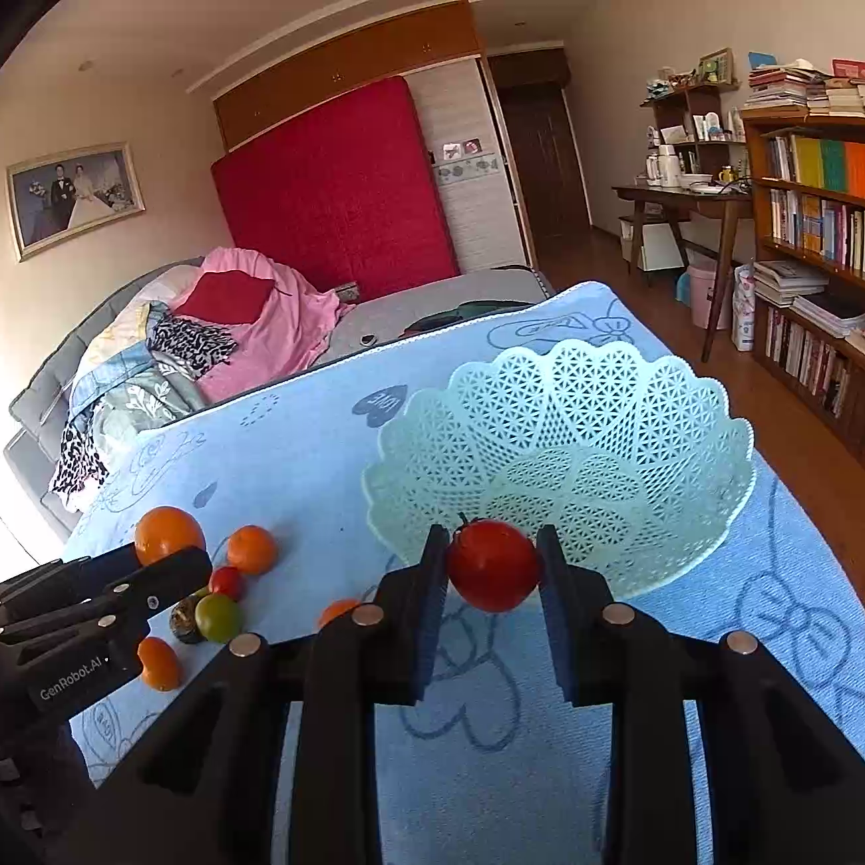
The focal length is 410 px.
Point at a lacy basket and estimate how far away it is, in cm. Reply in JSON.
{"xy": [617, 448], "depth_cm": 27.3}
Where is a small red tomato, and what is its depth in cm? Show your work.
Location: (492, 563)
Edge pixels: (457, 530), (525, 597)
Span in pixels = √((525 − 457)² + (597 − 530)²) = 95 px
True span ≈ 2.7 cm
Distance from the camera = focal length × true span ÷ span in pixels = 410 × 2.7 ÷ 95 = 11.7 cm
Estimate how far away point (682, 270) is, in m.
2.479
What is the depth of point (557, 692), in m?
0.156
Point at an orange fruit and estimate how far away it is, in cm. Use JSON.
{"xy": [251, 547], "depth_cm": 24.8}
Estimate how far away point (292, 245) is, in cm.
272.7
